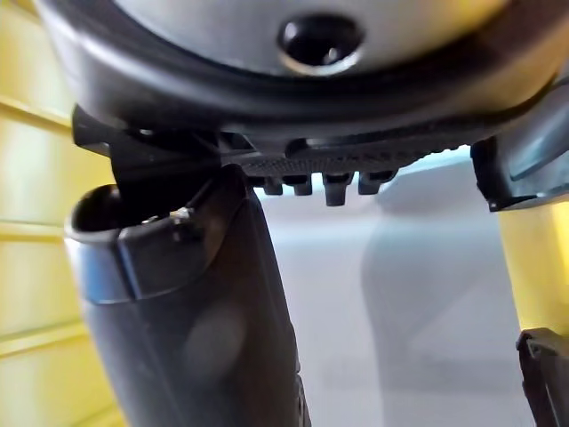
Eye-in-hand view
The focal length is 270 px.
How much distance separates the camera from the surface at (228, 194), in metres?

0.068

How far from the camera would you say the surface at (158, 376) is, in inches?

2.5

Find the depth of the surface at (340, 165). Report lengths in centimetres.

8.4

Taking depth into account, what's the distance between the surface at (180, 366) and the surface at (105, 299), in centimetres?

2.3

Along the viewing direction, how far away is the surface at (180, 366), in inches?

2.5

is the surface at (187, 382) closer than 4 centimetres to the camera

nope

